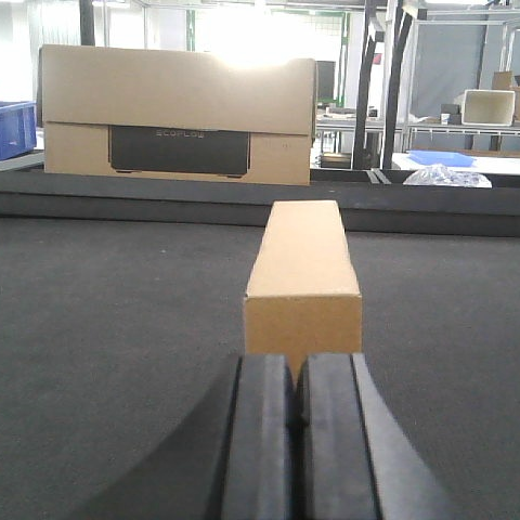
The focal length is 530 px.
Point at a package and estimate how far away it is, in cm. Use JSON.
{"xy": [303, 306], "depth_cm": 25.1}
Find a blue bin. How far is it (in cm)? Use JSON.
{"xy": [0, 132], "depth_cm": 184.8}
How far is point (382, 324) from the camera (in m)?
0.58
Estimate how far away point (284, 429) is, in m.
0.09
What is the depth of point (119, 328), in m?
0.55
